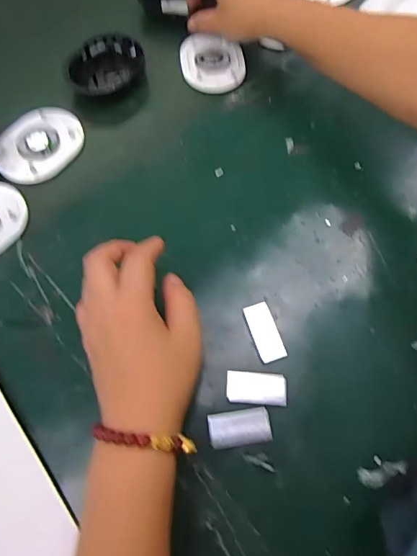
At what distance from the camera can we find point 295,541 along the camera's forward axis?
0.285m

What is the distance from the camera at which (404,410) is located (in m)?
0.314

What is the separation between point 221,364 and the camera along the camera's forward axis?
32.7 cm

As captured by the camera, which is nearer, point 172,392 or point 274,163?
point 172,392

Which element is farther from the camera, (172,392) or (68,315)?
(68,315)

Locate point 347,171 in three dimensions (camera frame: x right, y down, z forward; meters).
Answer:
(0.136, -0.105, 0.402)

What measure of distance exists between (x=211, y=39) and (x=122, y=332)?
373 millimetres

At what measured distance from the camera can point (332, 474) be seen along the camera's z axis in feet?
0.981

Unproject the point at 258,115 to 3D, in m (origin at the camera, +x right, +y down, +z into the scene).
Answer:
(0.053, -0.170, 0.426)

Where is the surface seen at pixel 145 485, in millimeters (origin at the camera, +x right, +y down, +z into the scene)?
(-36, 120, 254)

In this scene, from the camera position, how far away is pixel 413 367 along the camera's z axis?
0.327m

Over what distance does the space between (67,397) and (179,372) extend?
105 millimetres

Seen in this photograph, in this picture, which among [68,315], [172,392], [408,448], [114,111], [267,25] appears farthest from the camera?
[114,111]

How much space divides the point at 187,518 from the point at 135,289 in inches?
6.13

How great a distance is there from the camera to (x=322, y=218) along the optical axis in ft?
1.246

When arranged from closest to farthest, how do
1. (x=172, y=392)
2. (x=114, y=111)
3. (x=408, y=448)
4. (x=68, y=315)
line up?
(x=172, y=392) < (x=408, y=448) < (x=68, y=315) < (x=114, y=111)

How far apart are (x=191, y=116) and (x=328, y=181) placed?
15.8 centimetres

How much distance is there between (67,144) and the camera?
1.355ft

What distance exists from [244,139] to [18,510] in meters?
0.408

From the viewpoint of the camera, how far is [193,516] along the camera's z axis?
291 millimetres

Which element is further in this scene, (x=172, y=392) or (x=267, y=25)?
(x=267, y=25)

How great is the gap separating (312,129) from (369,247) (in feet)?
0.460

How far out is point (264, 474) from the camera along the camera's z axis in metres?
0.299
